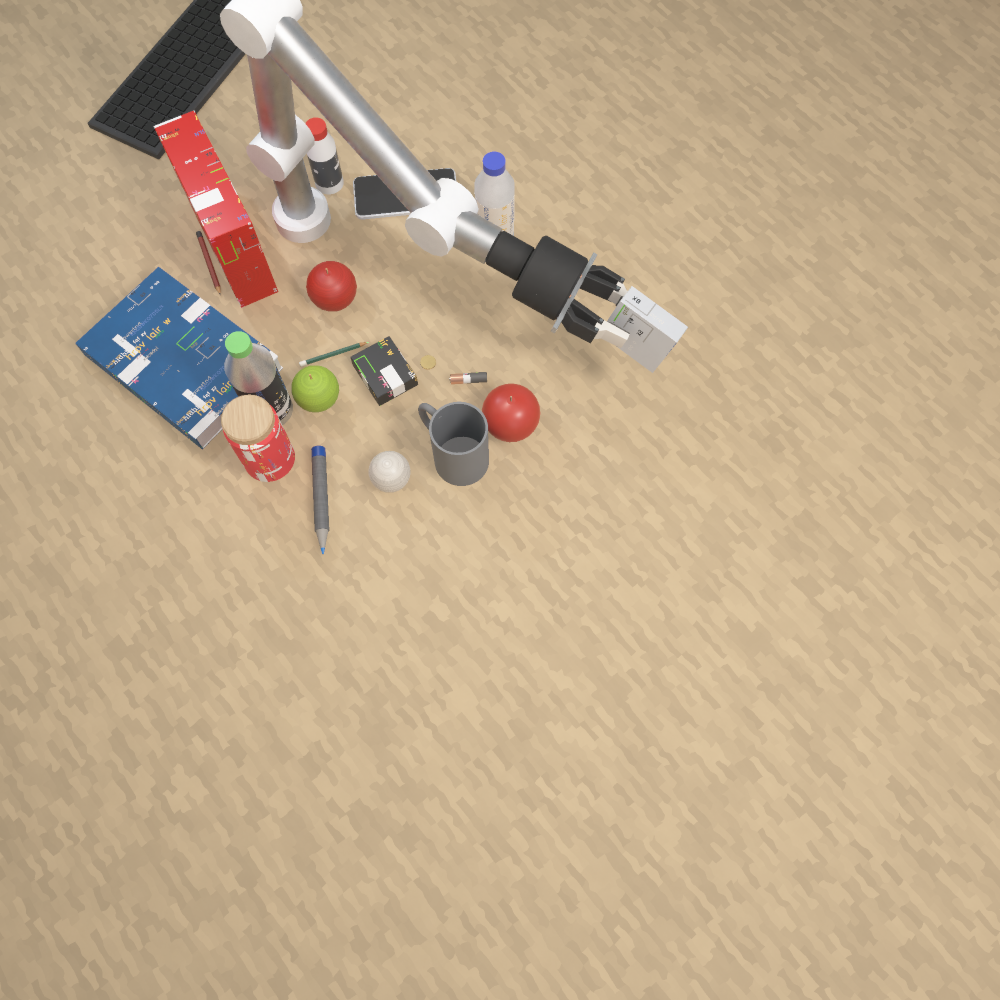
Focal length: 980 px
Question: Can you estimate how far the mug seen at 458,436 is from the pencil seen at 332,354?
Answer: approx. 0.2 metres

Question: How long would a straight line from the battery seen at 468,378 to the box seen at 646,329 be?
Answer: approx. 0.3 metres

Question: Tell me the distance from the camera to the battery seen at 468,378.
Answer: approx. 1.3 metres

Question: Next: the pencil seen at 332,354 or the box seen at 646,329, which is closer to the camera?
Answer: the box

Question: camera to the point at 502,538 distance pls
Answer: approx. 1.3 metres

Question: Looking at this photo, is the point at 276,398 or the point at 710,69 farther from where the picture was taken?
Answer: the point at 710,69

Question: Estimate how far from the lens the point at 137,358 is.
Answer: approx. 1.3 metres

